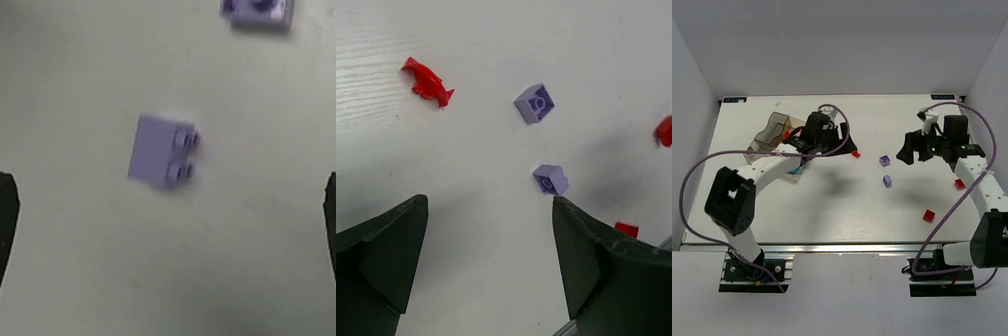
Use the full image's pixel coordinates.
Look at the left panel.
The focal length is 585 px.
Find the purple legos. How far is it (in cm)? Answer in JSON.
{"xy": [164, 153], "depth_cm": 27.9}
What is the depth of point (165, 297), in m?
0.31
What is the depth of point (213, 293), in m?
0.30
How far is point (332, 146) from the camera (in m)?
0.29
